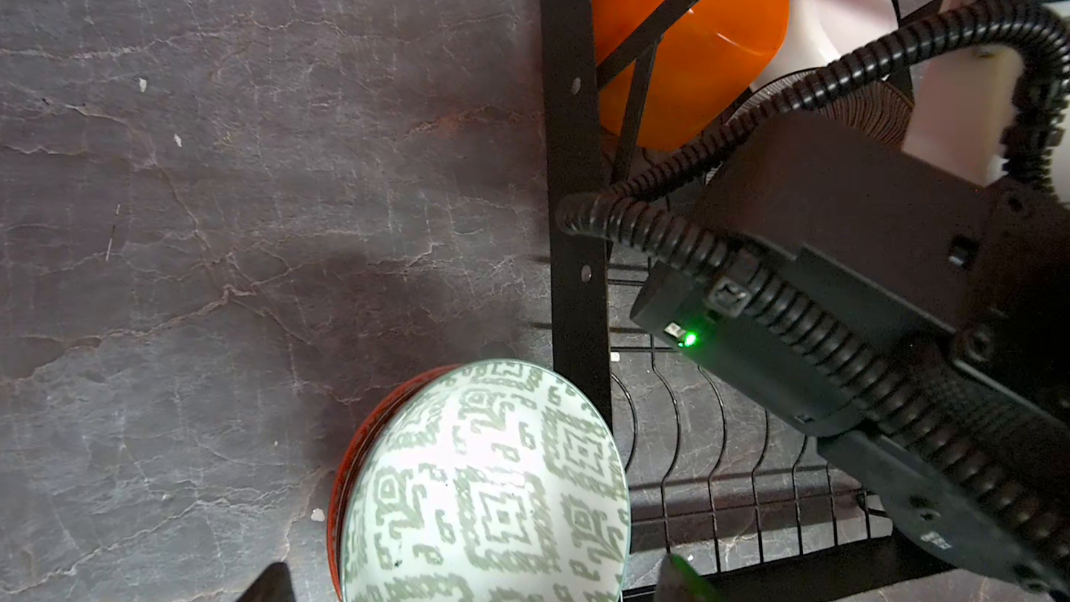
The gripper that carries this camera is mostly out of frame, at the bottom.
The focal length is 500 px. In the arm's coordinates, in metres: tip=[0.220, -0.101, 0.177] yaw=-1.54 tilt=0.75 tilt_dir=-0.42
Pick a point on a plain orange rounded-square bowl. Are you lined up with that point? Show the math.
Plain orange rounded-square bowl: at (720, 45)
Where the gripper would land if it went straight down: (380, 501)
Offset right in the picture ≈ 0.155 m
Offset up in the picture ≈ 0.191 m
Picture right, in the arm's axes = (cos(yaw), sin(yaw)) = (cos(-1.54), sin(-1.54)) = (0.031, -1.000)
Picture up, in the arm's axes = (-sin(yaw), cos(yaw)) = (1.000, 0.031)
Move = offset right × picture right + offset up × picture up = 0.155 × (0.031, -1.000) + 0.191 × (1.000, 0.031) = (0.196, -0.149) m
Target = tip + move = (0.220, -0.101) + (0.196, -0.149) = (0.416, -0.250) m
Length of the move = √(0.196² + (-0.149)²) = 0.246 m
Lined up (within 0.02 m)? 0.246 ≥ 0.02, so no
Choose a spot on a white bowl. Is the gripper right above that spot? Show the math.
White bowl: at (488, 509)
Where the gripper would land if it went straight down: (380, 501)
Offset right in the picture ≈ 0.050 m
Offset up in the picture ≈ -0.010 m
Picture right, in the arm's axes = (cos(yaw), sin(yaw)) = (cos(-1.54), sin(-1.54)) = (0.031, -1.000)
Picture up, in the arm's axes = (-sin(yaw), cos(yaw)) = (1.000, 0.031)
Move = offset right × picture right + offset up × picture up = 0.050 × (0.031, -1.000) + (-0.010) × (1.000, 0.031) = (-0.008, -0.050) m
Target = tip + move = (0.220, -0.101) + (-0.008, -0.050) = (0.212, -0.151) m
Length of the move = √((-0.008)² + (-0.050)²) = 0.051 m
Lined up (within 0.02 m)? 0.051 ≥ 0.02, so no
